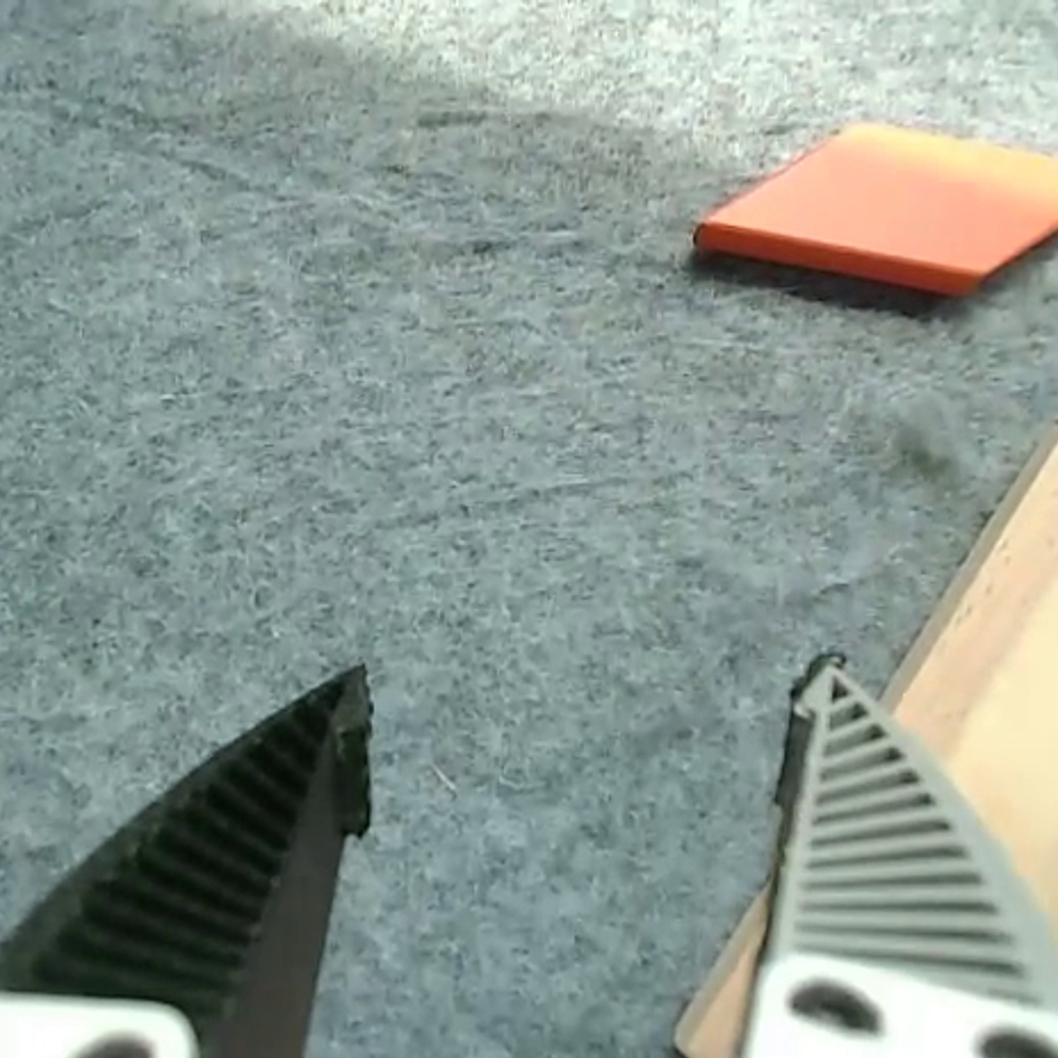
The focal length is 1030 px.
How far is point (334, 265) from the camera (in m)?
0.187
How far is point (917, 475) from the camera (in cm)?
17.8
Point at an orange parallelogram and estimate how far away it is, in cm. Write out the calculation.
Position in the image: (910, 204)
Opposite edges: (896, 287), (923, 134)
Size in pixels = sqrt((923 - 896)^2 + (287 - 134)^2) = 155 px
Real size: about 2.7 cm
Depth = focal length * real size / size in pixels = 1030 * 2.7 / 155 = 17.9 cm
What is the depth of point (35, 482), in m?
0.182
